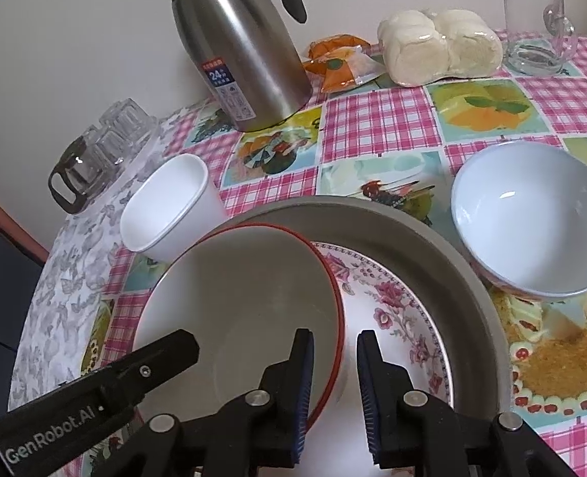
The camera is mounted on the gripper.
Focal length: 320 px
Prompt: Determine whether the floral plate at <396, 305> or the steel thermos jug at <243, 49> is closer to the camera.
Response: Between the floral plate at <396, 305> and the steel thermos jug at <243, 49>, the lens is nearest to the floral plate.

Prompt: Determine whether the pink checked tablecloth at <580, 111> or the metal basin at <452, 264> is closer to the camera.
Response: Between the pink checked tablecloth at <580, 111> and the metal basin at <452, 264>, the lens is nearest to the metal basin.

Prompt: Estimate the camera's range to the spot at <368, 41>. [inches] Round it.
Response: The z-distance from the camera to the spot at <368, 41> is 18 inches.

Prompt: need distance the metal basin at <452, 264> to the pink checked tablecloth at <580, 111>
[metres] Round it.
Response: The metal basin at <452, 264> and the pink checked tablecloth at <580, 111> are 0.28 metres apart.

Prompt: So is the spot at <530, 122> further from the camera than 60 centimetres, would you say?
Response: No

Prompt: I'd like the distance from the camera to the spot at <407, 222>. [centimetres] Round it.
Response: The spot at <407, 222> sits 16 centimetres from the camera.

